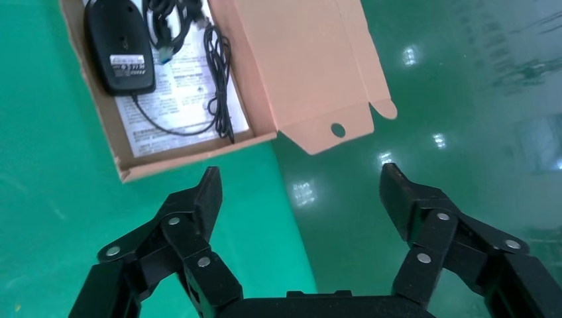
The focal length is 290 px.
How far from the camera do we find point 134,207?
12.12 inches

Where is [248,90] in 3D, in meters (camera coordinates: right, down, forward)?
(-0.045, -0.094, 0.379)

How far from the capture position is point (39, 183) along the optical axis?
0.27 meters

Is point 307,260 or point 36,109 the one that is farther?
point 307,260

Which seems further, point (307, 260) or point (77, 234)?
point (307, 260)

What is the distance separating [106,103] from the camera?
306mm

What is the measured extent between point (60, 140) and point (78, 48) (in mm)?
96

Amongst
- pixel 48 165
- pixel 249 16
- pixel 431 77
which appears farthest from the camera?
pixel 431 77

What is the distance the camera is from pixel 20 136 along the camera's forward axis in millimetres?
265

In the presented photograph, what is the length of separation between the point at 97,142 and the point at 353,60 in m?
0.36

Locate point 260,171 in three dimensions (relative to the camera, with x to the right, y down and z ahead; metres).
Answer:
(-0.032, 0.013, 0.402)

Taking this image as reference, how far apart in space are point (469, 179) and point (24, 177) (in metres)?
0.82

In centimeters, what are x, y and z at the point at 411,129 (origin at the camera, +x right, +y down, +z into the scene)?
(27.3, -6.9, 61.0)

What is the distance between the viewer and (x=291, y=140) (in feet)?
1.19

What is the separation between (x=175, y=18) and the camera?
361 mm

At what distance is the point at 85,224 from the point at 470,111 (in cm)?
83.2

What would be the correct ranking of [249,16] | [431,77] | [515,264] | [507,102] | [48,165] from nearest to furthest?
[515,264], [48,165], [249,16], [431,77], [507,102]

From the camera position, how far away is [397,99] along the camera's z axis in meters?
0.60

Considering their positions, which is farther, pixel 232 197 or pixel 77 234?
pixel 232 197

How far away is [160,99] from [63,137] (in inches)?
4.05

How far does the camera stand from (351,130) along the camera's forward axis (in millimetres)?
411

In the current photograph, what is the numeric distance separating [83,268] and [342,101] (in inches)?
14.31

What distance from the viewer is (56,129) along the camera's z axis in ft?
0.92
